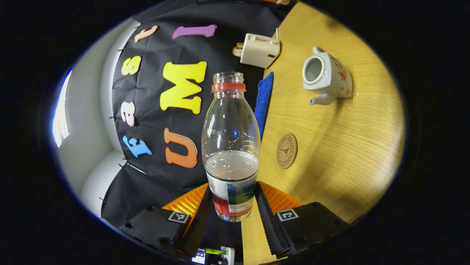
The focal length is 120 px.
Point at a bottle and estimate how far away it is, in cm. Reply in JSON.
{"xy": [230, 139], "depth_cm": 8.7}
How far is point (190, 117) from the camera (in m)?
0.658
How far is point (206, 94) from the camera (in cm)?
59.1
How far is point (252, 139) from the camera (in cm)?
9.3
